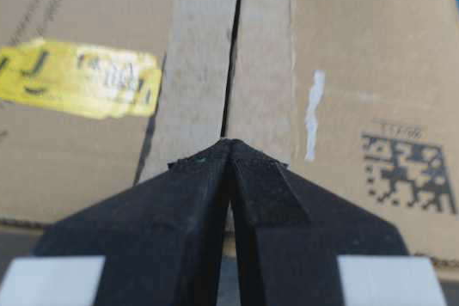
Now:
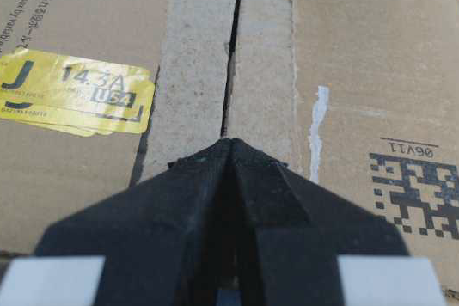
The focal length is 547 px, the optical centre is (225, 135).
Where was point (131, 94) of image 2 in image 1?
[139, 80]
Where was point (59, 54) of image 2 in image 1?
[73, 43]
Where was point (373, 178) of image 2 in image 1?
[365, 157]
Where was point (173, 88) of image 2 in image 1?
[178, 74]
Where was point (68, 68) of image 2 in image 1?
[81, 56]
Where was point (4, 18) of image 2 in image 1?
[21, 11]
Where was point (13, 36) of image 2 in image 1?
[30, 27]
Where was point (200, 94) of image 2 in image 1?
[204, 79]
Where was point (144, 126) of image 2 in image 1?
[152, 108]
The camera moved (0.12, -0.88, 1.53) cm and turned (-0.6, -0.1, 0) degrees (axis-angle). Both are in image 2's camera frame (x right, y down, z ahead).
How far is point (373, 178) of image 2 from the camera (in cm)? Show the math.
Same point in image 1: (365, 157)
Lens distortion: small
Corrected for the turn = (365, 157) rotated by (0.6, 0.1, 0) degrees = (366, 151)
Parallax in y = 151 − 178 = -27 px
Pixels from centre = 151 − 135 = 16 px
Depth = (focal length × move down − pixels from centre × move ahead) ÷ parallax = (547 × (-0.88) − 16 × 1.53) ÷ (-27) = (-481.36 − 24.48) ÷ (-27) = -505.84 ÷ (-27) = 18.7 cm
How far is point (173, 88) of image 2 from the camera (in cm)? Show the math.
Same point in image 1: (178, 74)
Lens distortion: small
Corrected for the turn = (178, 74) rotated by (0.6, 0.1, 0) degrees = (179, 68)
Parallax in y = 68 − 88 = -20 px
Pixels from centre = 68 − 135 = -67 px
Depth = (focal length × move down − pixels from centre × move ahead) ÷ parallax = (547 × (-0.88) − (-67) × 1.53) ÷ (-20) = (-481.36 − (-102.51)) ÷ (-20) = -378.85 ÷ (-20) = 18.9 cm
